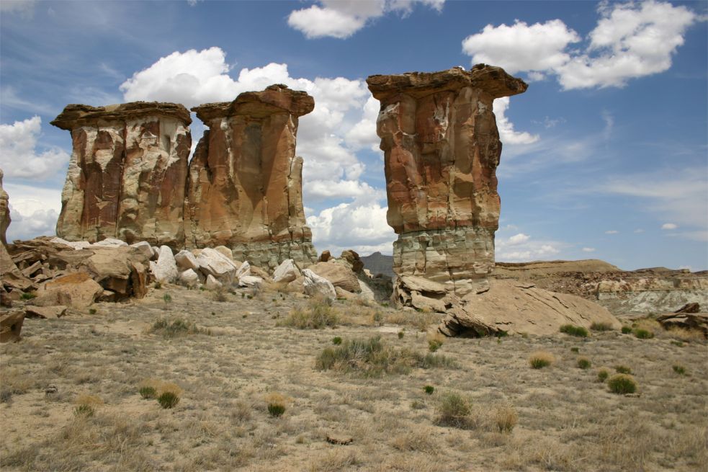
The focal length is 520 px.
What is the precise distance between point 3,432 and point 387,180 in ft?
80.5

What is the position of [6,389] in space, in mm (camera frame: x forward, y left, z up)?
(7773, 5204, -2300)

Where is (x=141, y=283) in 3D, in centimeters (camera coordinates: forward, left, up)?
(1947, 798, -178)

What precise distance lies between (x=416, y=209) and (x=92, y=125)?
2124cm

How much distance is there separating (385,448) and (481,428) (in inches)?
62.8

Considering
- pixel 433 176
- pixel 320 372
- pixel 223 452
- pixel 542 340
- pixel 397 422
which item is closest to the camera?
pixel 223 452

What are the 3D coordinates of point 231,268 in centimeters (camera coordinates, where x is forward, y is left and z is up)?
(2708, 639, -169)

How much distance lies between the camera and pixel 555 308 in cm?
1758

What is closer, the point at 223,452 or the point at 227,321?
the point at 223,452

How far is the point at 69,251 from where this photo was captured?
2023cm

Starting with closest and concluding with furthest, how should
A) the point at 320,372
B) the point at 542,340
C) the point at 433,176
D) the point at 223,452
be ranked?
the point at 223,452 < the point at 320,372 < the point at 542,340 < the point at 433,176

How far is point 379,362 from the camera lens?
11.0 metres

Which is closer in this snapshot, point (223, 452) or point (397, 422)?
point (223, 452)

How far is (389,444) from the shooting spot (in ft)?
22.0

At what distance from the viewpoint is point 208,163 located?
111 ft

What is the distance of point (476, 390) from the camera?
950cm

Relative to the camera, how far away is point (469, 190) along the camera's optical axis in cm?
2817

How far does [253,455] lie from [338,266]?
74.7 feet

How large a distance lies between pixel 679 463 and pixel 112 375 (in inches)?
344

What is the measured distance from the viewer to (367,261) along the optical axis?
6781 cm

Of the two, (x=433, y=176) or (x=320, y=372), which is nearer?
(x=320, y=372)

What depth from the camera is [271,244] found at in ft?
105

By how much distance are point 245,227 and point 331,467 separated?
27.8 m
